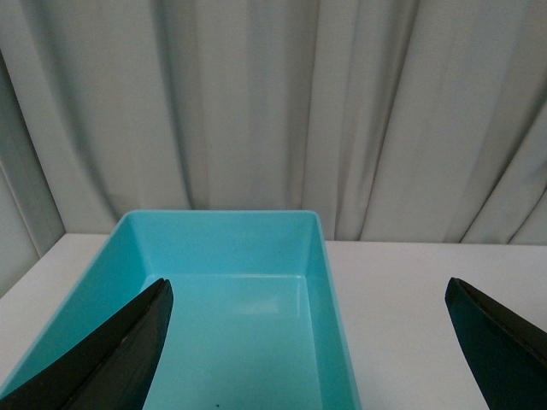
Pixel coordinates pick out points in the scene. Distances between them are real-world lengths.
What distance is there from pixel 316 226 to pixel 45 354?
286mm

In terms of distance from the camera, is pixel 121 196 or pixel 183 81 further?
pixel 121 196

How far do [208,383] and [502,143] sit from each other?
461 millimetres

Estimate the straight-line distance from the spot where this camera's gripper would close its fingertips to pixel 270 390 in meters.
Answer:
0.273

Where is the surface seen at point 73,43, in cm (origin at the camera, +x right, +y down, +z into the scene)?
(-23.4, -19.5, 39.5)

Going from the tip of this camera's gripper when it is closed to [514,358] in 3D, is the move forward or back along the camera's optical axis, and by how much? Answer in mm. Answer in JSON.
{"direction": "back", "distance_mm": 26}

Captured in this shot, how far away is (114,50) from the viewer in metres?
0.377

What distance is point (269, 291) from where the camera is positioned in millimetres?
445

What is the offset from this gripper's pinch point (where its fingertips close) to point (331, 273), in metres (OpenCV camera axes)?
(0.045, 0.038, 0.217)

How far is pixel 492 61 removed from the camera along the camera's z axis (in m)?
0.372

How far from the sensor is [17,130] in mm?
445

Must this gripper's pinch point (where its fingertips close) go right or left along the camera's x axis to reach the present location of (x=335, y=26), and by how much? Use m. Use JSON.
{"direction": "right", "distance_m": 0.056}

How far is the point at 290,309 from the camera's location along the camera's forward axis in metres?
0.418

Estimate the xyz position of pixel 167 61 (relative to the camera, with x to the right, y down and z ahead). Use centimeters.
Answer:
(-12.2, -17.1, 39.2)

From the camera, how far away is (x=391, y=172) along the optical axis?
1.517 ft

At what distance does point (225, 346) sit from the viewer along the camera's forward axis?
373 millimetres

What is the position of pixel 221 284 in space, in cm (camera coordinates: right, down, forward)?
(-6.8, 10.0, 45.3)

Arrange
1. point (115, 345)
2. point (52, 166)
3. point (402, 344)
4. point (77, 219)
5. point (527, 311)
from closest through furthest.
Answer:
1. point (115, 345)
2. point (402, 344)
3. point (527, 311)
4. point (52, 166)
5. point (77, 219)

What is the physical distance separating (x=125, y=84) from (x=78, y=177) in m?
0.170

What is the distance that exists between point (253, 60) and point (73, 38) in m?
0.212

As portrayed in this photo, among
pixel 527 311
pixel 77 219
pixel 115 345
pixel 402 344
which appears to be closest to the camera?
pixel 115 345

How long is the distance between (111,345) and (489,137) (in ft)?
1.639

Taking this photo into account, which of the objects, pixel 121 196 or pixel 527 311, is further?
pixel 121 196

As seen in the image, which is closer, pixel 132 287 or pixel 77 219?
pixel 132 287

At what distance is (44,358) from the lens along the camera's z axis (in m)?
0.257

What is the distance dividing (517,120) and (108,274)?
52.3 cm

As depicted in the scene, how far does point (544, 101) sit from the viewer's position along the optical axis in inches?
16.11
